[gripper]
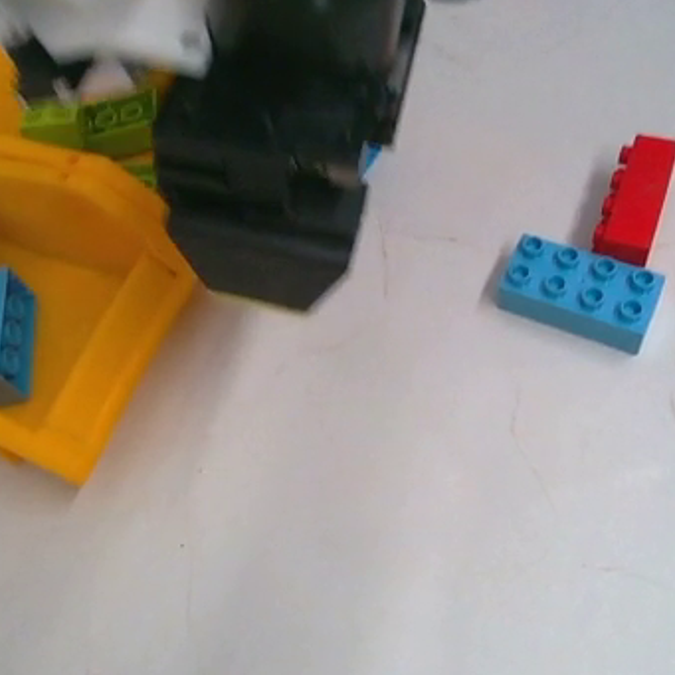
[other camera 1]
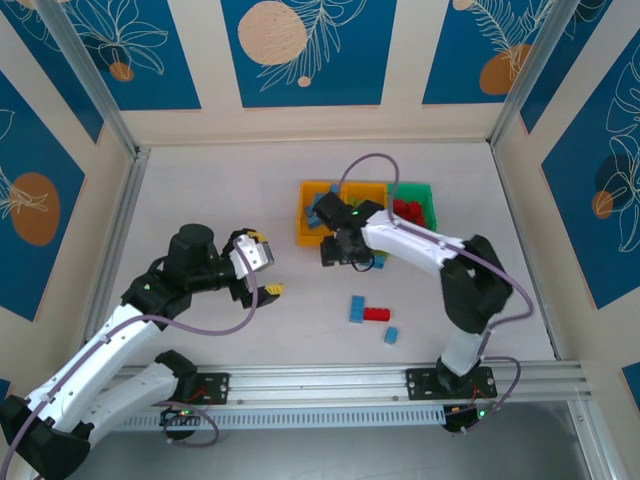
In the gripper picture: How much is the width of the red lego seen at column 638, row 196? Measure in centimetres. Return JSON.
{"estimate_cm": 2.3}
